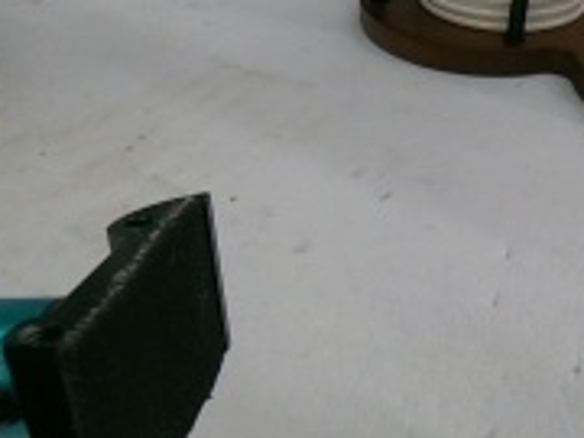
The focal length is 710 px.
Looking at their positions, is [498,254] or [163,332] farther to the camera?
[498,254]

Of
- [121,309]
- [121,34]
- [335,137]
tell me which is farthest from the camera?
[121,34]

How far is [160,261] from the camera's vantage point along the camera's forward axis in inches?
3.58

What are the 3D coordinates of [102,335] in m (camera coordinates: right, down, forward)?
(-0.019, 0.012, 0.075)

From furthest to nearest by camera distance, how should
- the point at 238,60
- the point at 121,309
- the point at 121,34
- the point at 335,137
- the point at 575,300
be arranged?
1. the point at 121,34
2. the point at 238,60
3. the point at 335,137
4. the point at 575,300
5. the point at 121,309

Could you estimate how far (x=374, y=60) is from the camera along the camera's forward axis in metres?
0.280

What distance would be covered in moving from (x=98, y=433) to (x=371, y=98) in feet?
0.653

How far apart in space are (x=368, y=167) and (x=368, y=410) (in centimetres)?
9.3

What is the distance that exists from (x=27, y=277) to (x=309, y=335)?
3.00 inches

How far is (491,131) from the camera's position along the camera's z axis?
0.231 meters

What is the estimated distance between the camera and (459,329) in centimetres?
16.2

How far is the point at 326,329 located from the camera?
0.168 m

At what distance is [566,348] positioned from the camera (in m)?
0.153

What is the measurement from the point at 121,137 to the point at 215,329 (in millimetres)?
153

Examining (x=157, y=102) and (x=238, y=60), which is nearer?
(x=157, y=102)

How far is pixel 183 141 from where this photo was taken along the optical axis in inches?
9.51

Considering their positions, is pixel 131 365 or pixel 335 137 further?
pixel 335 137

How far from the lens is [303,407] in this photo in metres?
0.151

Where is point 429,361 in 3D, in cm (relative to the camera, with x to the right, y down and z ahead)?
(3.1, 3.2, 15.6)

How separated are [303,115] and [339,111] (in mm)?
12

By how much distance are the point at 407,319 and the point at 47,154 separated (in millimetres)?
134

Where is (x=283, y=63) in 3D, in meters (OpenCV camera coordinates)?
(-0.001, -0.060, 0.283)

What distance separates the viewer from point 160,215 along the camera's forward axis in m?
0.097
